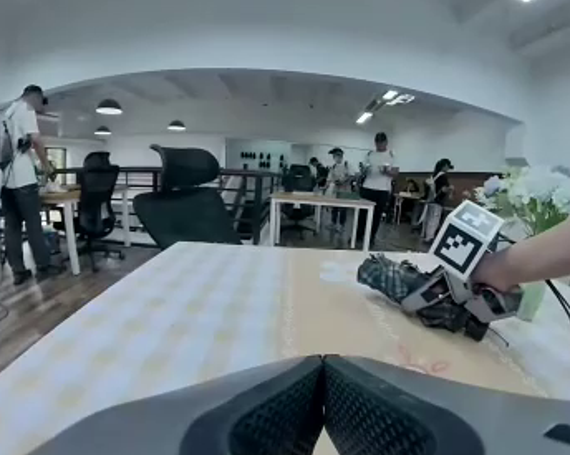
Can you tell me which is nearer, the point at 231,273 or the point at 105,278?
the point at 231,273

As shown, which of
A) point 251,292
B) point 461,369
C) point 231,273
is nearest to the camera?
point 461,369

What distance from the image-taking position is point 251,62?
2.756 metres

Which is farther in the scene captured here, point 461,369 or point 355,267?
point 355,267

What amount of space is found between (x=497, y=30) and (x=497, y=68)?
599 mm

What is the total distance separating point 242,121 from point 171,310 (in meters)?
5.104

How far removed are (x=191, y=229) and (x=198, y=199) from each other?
6.96 inches

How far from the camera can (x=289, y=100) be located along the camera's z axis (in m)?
4.784

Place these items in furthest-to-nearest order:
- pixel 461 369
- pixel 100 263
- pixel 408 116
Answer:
1. pixel 408 116
2. pixel 100 263
3. pixel 461 369

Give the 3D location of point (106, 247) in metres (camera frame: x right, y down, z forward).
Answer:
(-2.351, 0.241, 3.014)

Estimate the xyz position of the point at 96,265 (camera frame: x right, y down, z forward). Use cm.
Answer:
(-216.0, 41.1, 256.7)

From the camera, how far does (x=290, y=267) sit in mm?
642

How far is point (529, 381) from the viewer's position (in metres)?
0.212

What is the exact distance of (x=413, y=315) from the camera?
1.351 feet

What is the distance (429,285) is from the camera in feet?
1.101

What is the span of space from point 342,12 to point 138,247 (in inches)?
160.75

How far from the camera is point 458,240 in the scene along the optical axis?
0.273 m

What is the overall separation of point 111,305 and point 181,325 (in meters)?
0.155

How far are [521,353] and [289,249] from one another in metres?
0.649

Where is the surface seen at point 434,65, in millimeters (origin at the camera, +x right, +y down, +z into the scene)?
(1910, -2197, 2641)

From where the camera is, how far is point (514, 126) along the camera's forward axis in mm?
2909

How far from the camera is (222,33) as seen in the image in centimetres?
268.5

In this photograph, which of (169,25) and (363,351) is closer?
(363,351)
